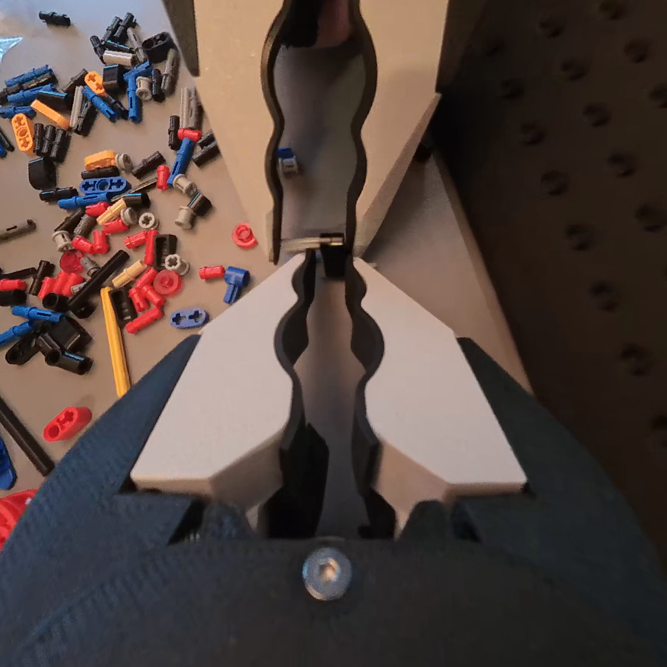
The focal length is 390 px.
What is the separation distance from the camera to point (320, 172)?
6.62 inches

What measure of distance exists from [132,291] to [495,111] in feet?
0.530

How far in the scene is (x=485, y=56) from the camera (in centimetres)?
14.7

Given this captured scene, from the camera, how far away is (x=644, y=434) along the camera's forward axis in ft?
0.396

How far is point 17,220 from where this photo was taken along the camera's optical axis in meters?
0.182

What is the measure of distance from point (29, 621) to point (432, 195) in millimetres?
164

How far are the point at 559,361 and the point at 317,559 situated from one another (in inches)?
4.30

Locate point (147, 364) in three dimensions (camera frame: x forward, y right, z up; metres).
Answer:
(0.163, -0.077, -0.012)

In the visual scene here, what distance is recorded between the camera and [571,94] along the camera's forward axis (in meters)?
0.140

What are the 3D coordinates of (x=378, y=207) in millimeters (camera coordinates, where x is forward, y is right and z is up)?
(134, 16, 45)

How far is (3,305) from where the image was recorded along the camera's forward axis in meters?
0.170

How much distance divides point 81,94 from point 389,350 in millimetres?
208

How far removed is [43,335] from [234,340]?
11.9 cm

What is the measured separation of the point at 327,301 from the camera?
0.520 ft

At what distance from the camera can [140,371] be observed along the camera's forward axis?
0.534ft

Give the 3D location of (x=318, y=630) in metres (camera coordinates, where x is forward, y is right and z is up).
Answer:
(0.048, -0.002, -0.033)

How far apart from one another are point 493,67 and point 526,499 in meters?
0.158

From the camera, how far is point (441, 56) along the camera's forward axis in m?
0.106
